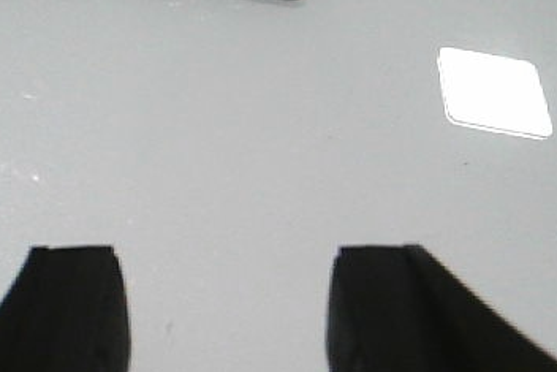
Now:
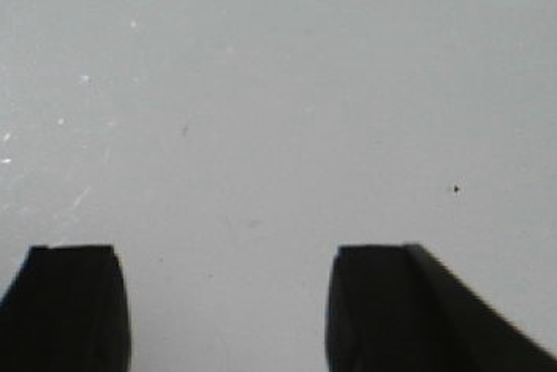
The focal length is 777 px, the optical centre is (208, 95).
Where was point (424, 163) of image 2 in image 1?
hidden
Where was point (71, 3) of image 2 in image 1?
[62, 199]
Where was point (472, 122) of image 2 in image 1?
hidden
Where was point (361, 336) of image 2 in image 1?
on the gripper
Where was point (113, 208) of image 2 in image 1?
out of view
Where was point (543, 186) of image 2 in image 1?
hidden
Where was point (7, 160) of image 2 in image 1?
out of view
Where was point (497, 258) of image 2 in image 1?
out of view
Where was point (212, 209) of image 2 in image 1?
out of view
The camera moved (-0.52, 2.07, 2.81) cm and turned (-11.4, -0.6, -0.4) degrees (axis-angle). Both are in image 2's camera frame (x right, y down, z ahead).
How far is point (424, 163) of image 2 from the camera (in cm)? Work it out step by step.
Match in image 1: hidden, so can't triangulate
Depth ~ 43.0 cm
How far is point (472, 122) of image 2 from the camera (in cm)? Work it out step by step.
Match in image 1: hidden, so can't triangulate
Depth ~ 45.0 cm
